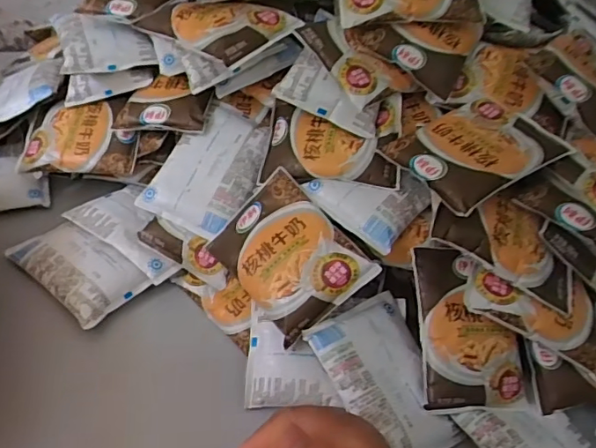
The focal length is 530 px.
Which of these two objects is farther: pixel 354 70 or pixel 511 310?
pixel 354 70

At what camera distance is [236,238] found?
469 mm

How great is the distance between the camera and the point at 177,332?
46.1cm

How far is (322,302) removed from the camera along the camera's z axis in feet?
1.403

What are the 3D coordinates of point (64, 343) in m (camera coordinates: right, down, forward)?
(-0.195, 0.100, 0.448)

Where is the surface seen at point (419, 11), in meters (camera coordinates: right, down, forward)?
(0.108, -0.190, 0.478)

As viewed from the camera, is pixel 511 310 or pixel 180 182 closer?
pixel 511 310

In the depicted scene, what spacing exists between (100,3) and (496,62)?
0.395 metres

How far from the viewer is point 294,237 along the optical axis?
447mm

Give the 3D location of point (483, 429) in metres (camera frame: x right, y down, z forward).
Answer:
(0.142, 0.156, 0.408)

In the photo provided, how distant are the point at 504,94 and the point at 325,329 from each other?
280 mm

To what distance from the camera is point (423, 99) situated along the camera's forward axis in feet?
1.694

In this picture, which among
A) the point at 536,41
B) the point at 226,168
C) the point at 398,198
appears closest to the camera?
the point at 398,198

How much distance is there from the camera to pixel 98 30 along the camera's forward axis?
550mm

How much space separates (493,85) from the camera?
0.507m

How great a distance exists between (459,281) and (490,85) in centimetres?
19.9

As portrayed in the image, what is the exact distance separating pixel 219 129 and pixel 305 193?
0.114 meters

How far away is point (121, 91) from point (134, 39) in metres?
0.054

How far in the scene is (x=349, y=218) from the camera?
457mm

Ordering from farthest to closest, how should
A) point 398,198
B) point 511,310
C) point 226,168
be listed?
point 226,168 > point 398,198 > point 511,310

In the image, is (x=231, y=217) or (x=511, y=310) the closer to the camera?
(x=511, y=310)

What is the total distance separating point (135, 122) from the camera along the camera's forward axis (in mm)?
523

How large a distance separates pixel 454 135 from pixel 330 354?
8.16 inches
